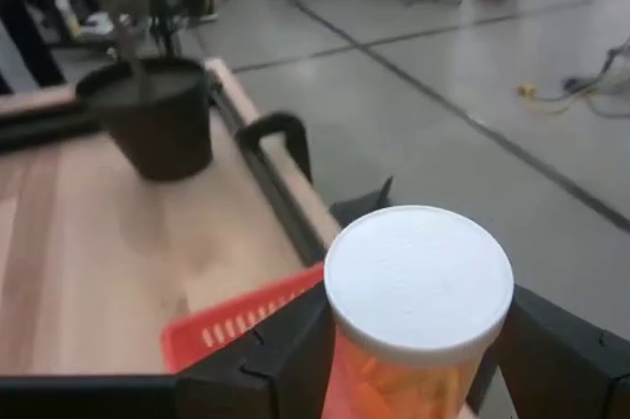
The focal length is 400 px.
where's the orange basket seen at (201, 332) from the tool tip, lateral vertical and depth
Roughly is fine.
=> Left 11 cm, down 9 cm, forward 10 cm
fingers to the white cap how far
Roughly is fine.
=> About 2 cm
